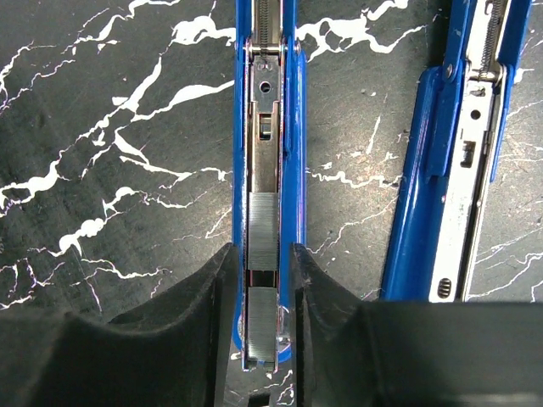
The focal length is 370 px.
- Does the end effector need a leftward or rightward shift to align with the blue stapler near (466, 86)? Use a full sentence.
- The side of the gripper that the blue stapler near (466, 86) is on is the right.
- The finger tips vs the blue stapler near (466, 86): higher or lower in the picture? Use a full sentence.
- The finger tips are lower in the picture.
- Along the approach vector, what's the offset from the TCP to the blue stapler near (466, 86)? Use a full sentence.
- The approach depth from the fingertips to the blue stapler near (466, 86) is about 43 mm.
